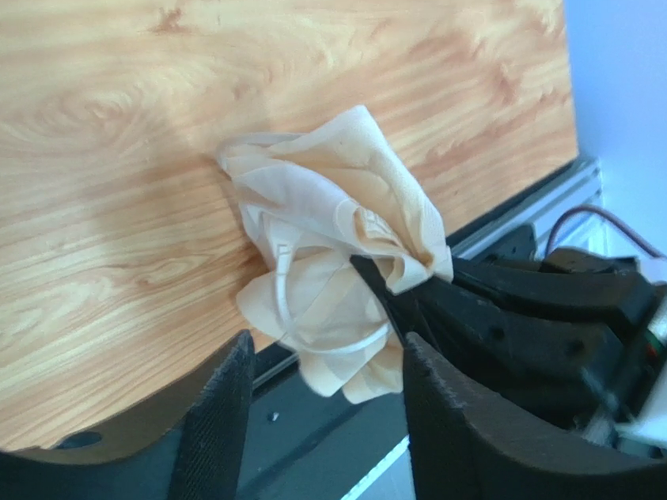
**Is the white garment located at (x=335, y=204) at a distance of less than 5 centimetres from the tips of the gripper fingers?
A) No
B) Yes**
A

